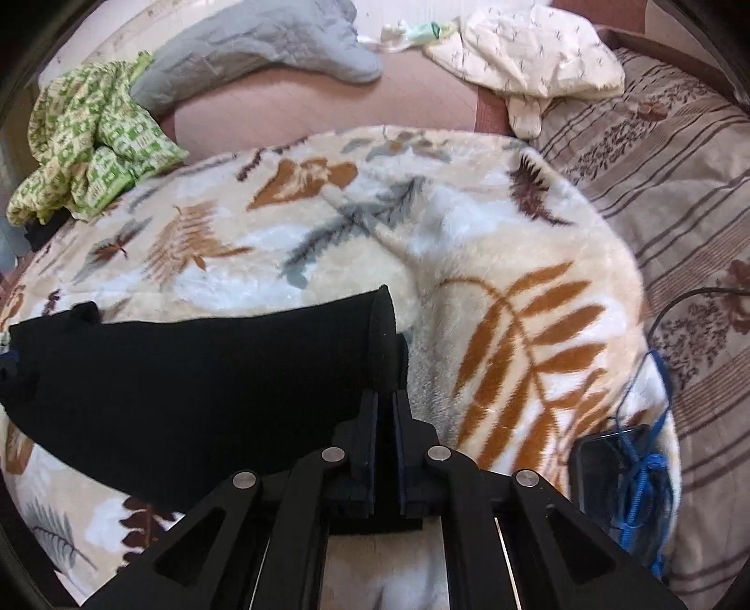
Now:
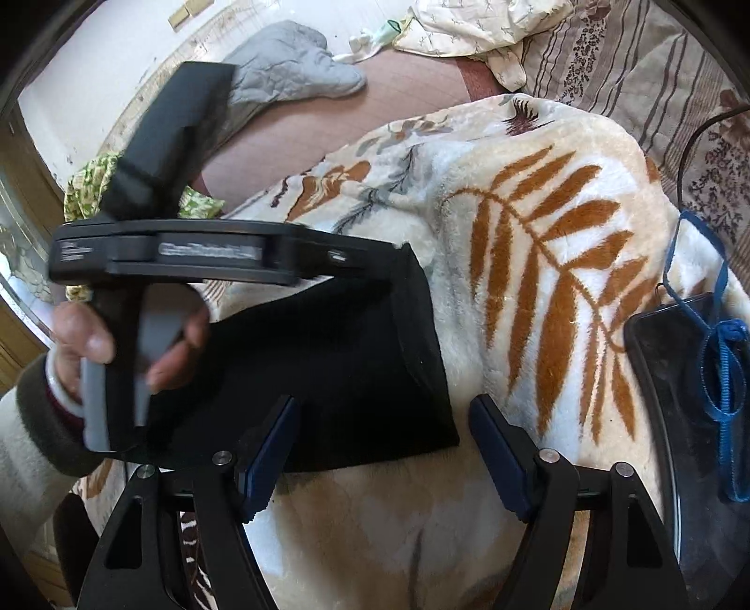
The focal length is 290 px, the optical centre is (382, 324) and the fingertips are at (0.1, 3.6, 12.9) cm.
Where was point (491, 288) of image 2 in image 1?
[478, 396]
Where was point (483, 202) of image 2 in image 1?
[495, 307]
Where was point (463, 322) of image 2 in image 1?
[436, 413]
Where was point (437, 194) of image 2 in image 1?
[444, 265]
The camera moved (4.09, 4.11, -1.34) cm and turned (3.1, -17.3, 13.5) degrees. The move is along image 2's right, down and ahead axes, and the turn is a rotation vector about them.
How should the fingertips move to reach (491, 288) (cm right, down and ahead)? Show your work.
Match in image 1: (478, 396)
Lens distortion: small
With the camera's turn undone = (478, 396) rotated by (-3.1, 17.3, -13.5) degrees = (612, 386)
Shift in x = 612 − 491 = 121 px
Pixels from centre = 612 − 382 = 230 px
Depth = (focal length × move right − pixels from centre × move ahead) / shift = (290 × 4.09 − 230 × (-1.34)) / 121 = (1186.1 − (-308.2)) / 121 = 1494.3 / 121 = 12.3 cm
Right of the camera ≈ 4.9 cm
Down from the camera ≈ -1.6 cm
From the fingertips = (right, down, depth) − fingertips = (4.9, -1.6, 12.3) − (0.1, 3.6, 12.9) = (4.8, -5.2, -0.6) cm
Between the fingers? no
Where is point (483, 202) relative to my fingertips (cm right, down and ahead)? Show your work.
Match in image 1: (495, 307)
Lens distortion: noticeable, but triangulation still works here
With the camera's turn undone = (495, 307) rotated by (-3.1, 17.3, -13.5) degrees = (604, 279)
Shift in x = 604 − 483 = 121 px
Pixels from centre = 604 − 382 = 222 px
Depth = (focal length × move right − pixels from centre × move ahead) / shift = (290 × 4.09 − 222 × (-1.34)) / 121 = (1186.1 − (-297.48)) / 121 = 1483.58 / 121 = 12.3 cm
Right of the camera ≈ 4.8 cm
Down from the camera ≈ -5.8 cm
From the fingertips = (right, down, depth) − fingertips = (4.8, -5.8, 12.3) − (0.1, 3.6, 12.9) = (4.7, -9.4, -0.6) cm
Between the fingers? no
